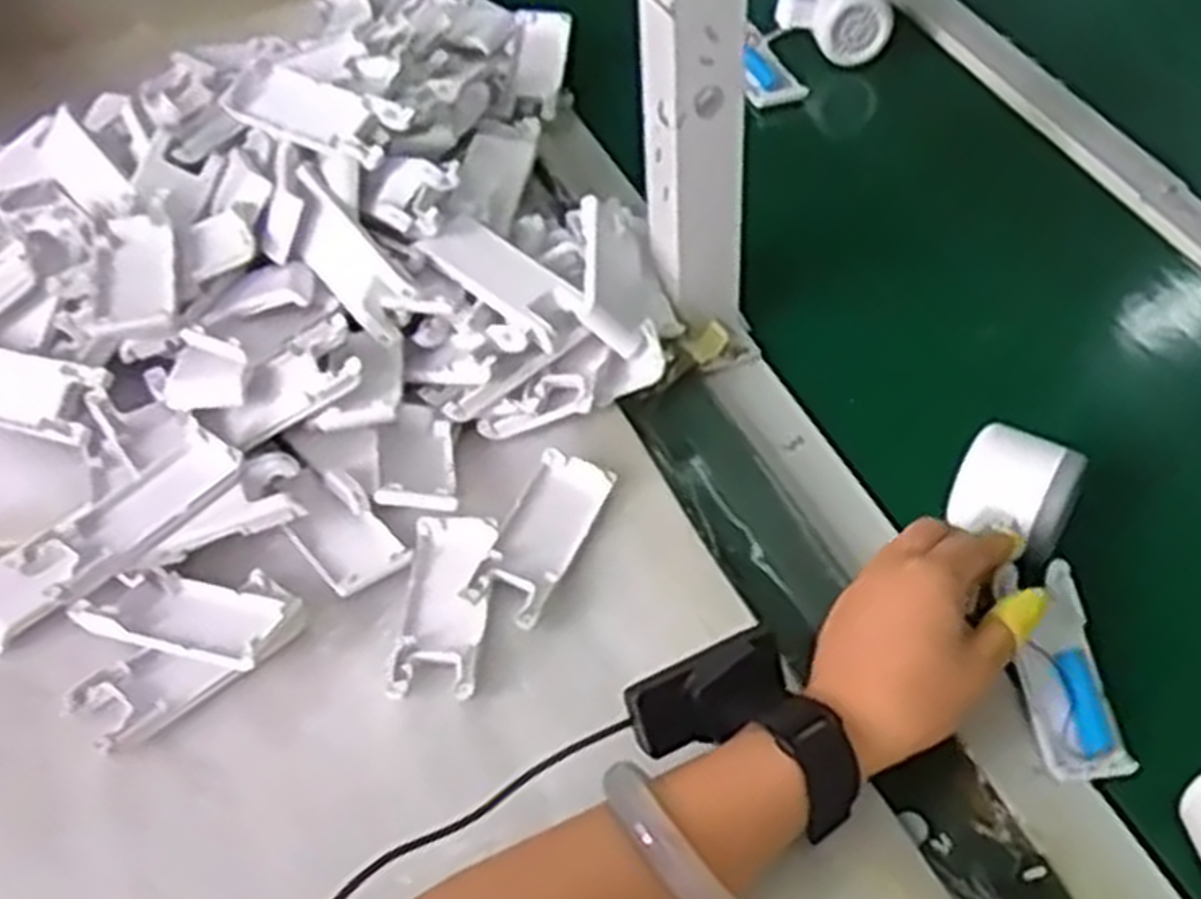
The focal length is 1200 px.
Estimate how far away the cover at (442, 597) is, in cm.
56.4
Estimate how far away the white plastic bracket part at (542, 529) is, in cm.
59.1
